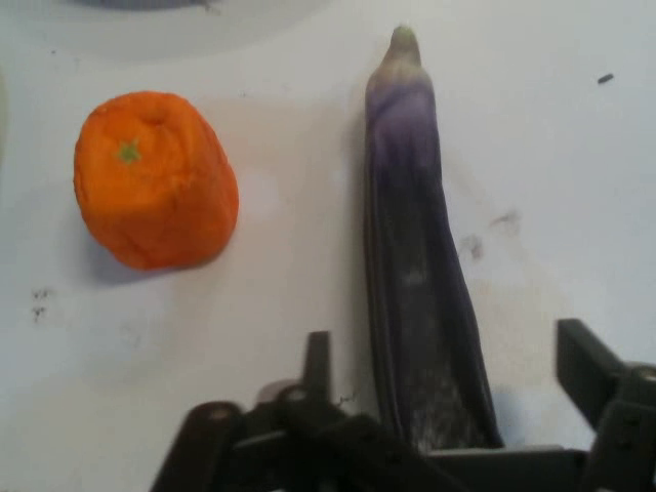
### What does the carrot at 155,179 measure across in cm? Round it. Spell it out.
seven centimetres

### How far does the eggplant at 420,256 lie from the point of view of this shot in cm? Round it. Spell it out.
twenty-four centimetres

